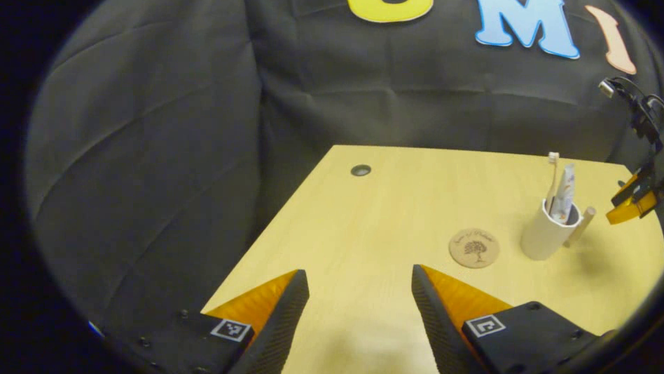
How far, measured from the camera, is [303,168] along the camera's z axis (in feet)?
2.919

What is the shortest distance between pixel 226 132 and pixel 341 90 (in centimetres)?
44.7

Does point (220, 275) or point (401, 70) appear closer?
point (401, 70)

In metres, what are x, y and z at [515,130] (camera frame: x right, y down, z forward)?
(0.602, -0.204, 0.525)

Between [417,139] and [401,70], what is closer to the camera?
[401,70]

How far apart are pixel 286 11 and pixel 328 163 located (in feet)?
2.244

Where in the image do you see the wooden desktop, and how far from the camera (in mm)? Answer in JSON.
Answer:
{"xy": [363, 232], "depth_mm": 463}

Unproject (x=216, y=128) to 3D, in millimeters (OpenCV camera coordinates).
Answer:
(-416, -224, 682)

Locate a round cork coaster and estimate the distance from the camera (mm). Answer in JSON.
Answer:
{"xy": [474, 248], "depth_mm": 357}

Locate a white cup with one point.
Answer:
[543, 237]

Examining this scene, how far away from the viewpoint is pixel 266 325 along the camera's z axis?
0.277ft

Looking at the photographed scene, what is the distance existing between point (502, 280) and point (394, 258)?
220mm

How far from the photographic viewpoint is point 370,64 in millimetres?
598

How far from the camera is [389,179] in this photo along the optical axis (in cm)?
59.9

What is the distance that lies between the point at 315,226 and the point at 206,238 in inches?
19.11

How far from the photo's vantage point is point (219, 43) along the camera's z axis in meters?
0.564

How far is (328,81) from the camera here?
0.673 metres

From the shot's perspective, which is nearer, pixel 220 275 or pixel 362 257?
pixel 362 257

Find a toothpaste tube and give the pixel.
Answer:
[564, 193]

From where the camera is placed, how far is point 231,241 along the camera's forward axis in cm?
81.3

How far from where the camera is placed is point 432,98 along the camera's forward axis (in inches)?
23.36
